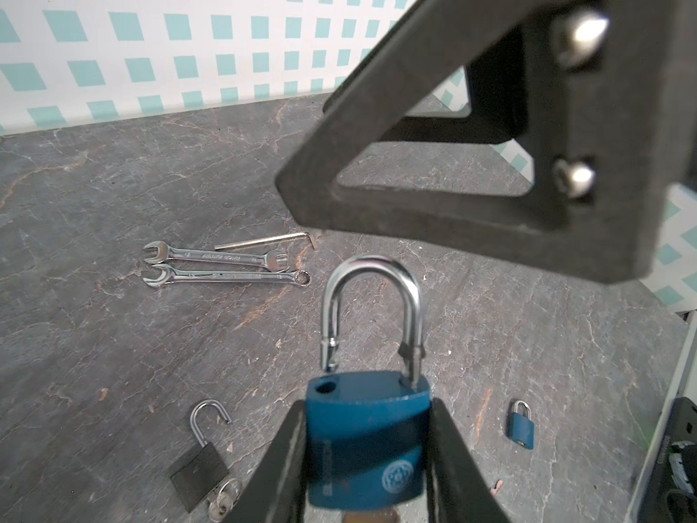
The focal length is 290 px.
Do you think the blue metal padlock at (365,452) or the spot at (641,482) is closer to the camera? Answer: blue metal padlock at (365,452)
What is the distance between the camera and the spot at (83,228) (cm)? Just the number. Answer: 32.5
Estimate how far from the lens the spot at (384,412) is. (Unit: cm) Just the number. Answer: 8.0
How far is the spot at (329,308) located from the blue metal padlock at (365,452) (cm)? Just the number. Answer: 3.7
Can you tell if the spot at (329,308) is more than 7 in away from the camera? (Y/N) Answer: N
